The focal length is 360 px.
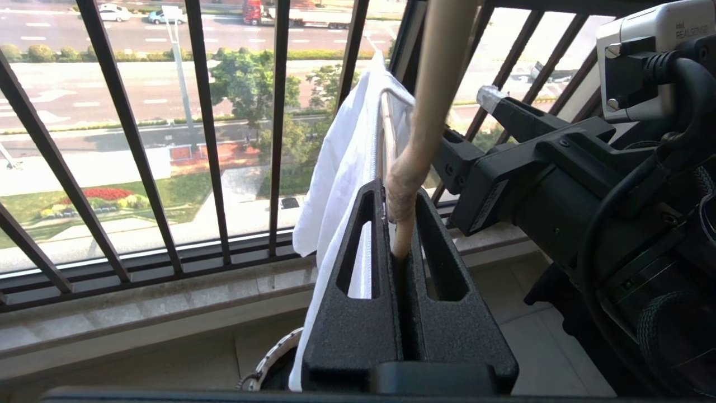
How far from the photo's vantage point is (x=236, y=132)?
0.859m

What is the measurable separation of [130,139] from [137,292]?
51.7cm

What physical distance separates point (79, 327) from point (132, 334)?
0.419 feet

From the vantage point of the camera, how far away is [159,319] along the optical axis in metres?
1.046

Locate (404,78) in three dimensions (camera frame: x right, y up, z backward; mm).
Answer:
(79, 243, -694)

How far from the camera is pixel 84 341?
98.2cm

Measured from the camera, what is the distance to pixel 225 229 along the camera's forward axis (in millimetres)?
1070

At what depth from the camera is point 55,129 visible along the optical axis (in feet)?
2.263

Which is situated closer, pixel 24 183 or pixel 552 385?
pixel 24 183

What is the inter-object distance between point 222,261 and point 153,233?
8.34 inches

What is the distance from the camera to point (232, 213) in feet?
3.559

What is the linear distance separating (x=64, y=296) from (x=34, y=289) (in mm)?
70

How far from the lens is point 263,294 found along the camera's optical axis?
1.149 metres

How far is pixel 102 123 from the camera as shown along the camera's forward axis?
718 millimetres

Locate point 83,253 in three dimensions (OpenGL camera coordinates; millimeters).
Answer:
(-741, -122, -954)

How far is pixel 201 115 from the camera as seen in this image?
31.20 inches

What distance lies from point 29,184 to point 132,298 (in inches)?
16.88

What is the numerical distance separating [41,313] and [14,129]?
1.863 ft

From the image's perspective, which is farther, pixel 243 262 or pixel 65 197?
pixel 243 262

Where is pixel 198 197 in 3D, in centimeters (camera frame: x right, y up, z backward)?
(-44.0, 2.4, -97.5)

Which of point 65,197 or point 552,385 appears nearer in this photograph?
point 65,197
